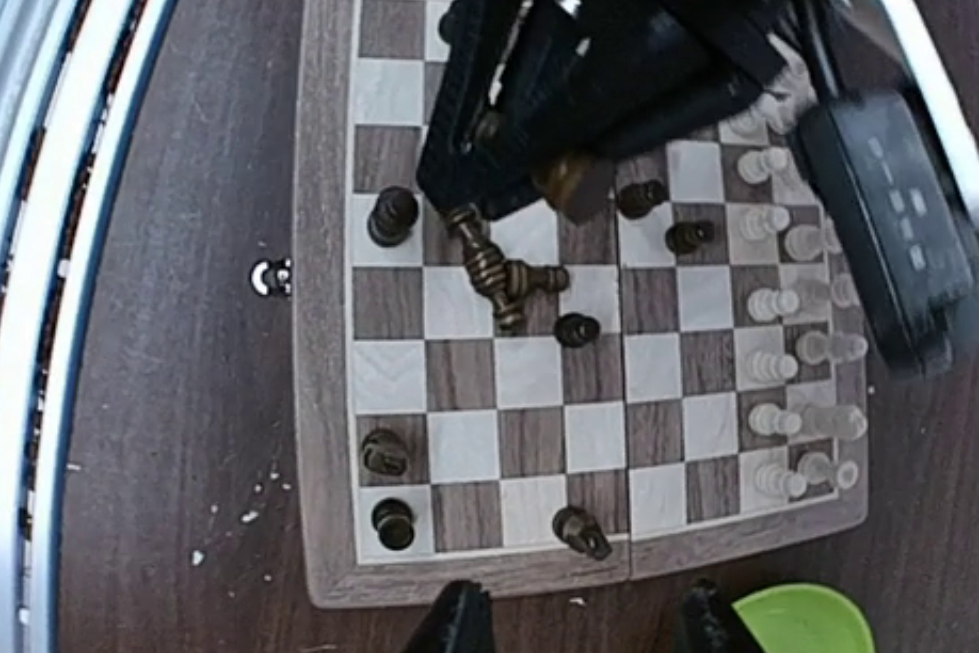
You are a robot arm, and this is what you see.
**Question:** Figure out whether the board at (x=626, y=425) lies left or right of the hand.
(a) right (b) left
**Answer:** a

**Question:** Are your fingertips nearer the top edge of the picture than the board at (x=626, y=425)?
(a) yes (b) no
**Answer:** b

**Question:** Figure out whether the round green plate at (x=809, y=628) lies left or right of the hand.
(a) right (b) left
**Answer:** a

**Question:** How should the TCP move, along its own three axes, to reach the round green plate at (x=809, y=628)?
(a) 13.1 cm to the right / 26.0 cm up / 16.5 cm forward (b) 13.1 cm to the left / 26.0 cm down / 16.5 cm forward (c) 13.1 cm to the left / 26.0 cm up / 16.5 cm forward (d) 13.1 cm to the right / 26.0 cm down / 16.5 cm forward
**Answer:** d

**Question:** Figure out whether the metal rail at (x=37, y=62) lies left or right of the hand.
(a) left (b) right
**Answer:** a

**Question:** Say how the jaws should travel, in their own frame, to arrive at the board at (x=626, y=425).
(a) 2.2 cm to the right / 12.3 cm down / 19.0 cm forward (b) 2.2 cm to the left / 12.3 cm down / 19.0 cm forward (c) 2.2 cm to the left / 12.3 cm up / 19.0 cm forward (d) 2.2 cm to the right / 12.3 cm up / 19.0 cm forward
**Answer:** a

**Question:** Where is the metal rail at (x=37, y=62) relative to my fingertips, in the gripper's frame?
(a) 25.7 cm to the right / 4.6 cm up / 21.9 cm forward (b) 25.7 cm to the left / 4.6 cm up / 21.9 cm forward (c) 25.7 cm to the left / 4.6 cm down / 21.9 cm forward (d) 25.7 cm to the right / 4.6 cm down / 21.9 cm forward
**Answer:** b

